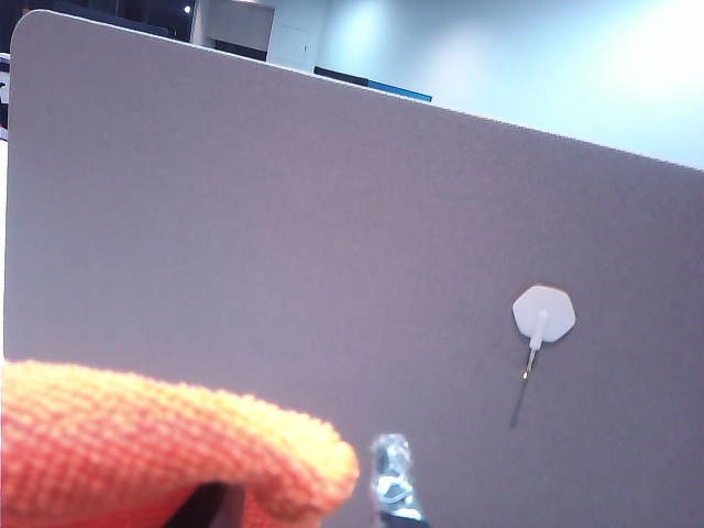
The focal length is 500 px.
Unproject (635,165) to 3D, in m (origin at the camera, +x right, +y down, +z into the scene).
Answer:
(0.133, -0.046, 0.241)

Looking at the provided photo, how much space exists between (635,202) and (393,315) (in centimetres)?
14.1

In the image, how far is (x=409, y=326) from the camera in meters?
0.299

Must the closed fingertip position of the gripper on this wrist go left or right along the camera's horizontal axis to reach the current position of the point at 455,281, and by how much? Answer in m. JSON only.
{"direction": "right", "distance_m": 0.064}

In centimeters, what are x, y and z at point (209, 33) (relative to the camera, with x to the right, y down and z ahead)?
(-109.3, -168.1, 369.4)

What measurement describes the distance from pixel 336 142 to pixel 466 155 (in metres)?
0.076

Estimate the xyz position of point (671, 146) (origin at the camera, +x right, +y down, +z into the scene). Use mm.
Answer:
(1766, -651, 2833)

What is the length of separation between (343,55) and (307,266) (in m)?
3.766

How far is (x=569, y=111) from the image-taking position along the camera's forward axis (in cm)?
307.3

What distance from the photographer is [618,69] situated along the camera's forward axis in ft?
9.494

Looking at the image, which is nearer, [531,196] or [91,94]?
[531,196]

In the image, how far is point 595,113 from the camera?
9.825ft

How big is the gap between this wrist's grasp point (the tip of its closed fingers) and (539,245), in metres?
0.202

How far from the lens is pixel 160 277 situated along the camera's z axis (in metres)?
0.361

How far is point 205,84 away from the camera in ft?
1.034

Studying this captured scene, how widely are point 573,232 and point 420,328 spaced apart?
9.9cm

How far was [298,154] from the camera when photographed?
11.89 inches

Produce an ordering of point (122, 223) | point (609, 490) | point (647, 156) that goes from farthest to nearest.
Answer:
point (122, 223)
point (609, 490)
point (647, 156)

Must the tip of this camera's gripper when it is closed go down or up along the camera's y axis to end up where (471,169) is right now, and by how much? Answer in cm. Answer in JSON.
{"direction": "up", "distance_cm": 8.7}

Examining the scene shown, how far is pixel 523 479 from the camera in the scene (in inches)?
11.50

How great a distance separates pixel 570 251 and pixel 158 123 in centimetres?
26.7

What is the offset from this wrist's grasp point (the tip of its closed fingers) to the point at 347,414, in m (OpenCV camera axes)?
(0.002, 0.062, 0.231)

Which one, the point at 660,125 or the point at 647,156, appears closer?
the point at 647,156

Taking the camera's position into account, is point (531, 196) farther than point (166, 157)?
No

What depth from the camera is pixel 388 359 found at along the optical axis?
12.13 inches

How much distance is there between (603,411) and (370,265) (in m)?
0.149

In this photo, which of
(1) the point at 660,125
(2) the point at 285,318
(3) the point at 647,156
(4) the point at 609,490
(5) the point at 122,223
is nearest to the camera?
(3) the point at 647,156
